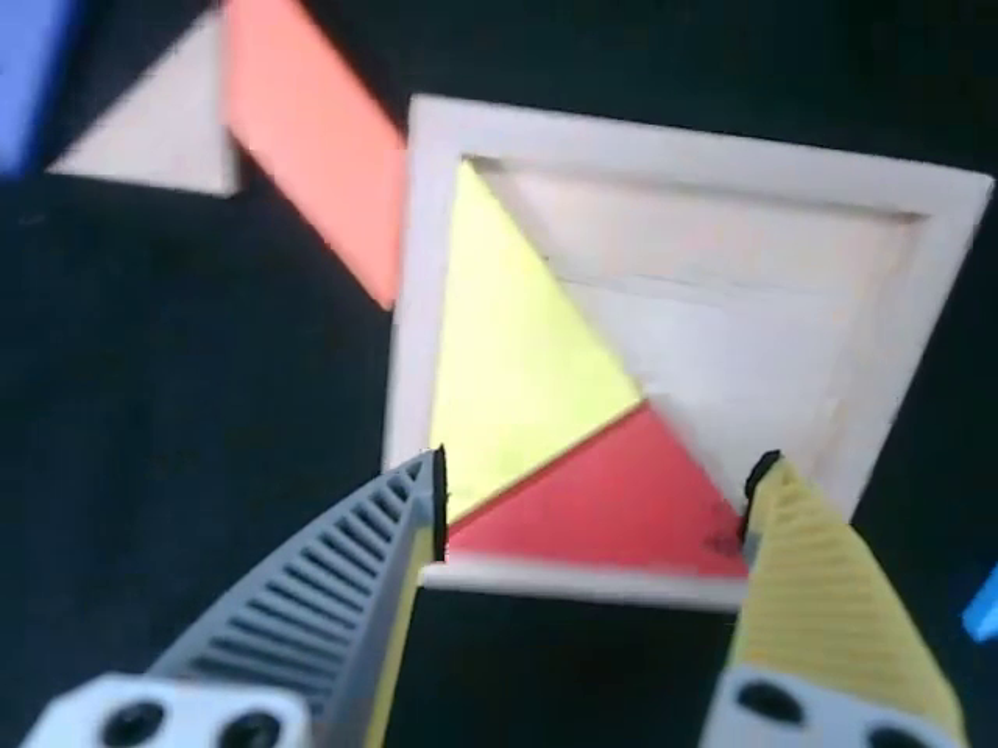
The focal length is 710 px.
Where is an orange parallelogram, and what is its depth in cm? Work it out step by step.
Location: (311, 150)
Opposite edges: (275, 180), (373, 100)
Span in pixels = √((373 - 275)² + (180 - 100)²) = 127 px
Real span ≈ 2.7 cm
Distance = focal length × real span / span in pixels = 710 × 2.7 / 127 = 15.1 cm
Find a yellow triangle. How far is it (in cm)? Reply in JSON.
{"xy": [515, 374], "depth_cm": 16.9}
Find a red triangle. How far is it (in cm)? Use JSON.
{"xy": [608, 505], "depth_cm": 18.4}
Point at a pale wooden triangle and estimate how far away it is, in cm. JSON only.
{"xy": [158, 134], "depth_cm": 14.5}
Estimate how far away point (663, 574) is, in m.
0.195
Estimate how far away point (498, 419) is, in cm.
17.4
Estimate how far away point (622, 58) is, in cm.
14.2
